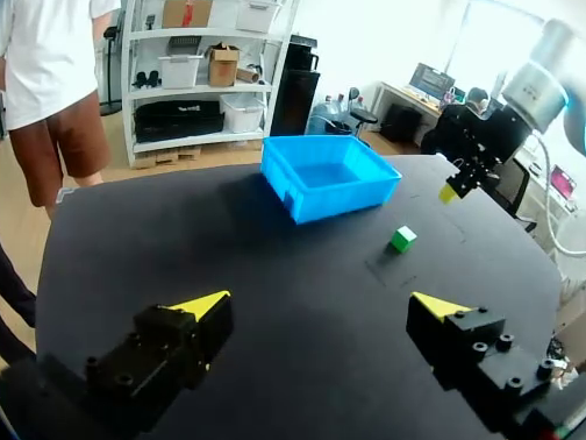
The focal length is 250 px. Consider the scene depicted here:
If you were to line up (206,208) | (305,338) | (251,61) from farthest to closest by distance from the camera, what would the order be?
(251,61)
(206,208)
(305,338)

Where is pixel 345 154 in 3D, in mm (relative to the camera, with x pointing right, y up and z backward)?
(123, 154, -550)

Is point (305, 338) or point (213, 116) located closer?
point (305, 338)

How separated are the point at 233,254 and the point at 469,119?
402 millimetres

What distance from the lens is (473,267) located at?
385 millimetres

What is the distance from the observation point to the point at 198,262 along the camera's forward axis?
30.4 cm

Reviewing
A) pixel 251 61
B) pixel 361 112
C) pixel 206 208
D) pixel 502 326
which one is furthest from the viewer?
pixel 361 112

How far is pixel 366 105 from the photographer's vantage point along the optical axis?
8.247 ft

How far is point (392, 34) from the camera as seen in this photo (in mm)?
1998

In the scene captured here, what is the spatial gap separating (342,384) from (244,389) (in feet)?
0.339

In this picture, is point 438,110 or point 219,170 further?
point 438,110

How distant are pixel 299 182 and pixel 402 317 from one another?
0.240 m

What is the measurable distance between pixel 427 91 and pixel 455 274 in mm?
2894

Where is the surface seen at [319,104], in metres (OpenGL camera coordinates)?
(0.232, 1.101, -2.141)

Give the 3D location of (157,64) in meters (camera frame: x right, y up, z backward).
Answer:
(-1.097, 1.168, -1.405)

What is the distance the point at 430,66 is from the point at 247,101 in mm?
2309

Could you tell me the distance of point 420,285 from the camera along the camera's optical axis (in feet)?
1.104

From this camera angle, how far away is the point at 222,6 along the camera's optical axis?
4.279 ft

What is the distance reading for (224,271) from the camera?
303 millimetres

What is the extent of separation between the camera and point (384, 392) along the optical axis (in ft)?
0.697

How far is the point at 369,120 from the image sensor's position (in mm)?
2208

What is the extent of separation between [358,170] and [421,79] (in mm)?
2813

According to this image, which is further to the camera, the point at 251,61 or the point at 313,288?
the point at 251,61
